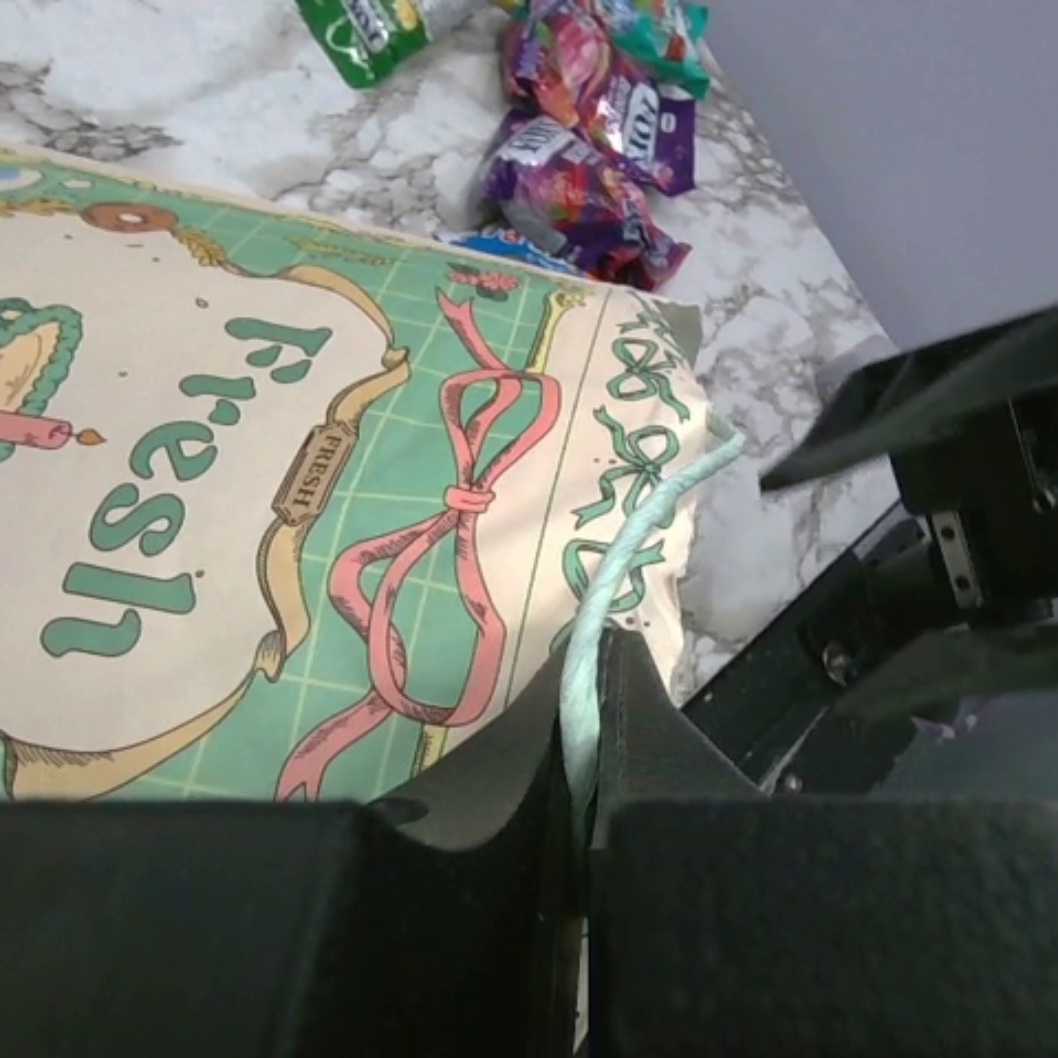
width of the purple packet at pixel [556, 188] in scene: 6.6 centimetres
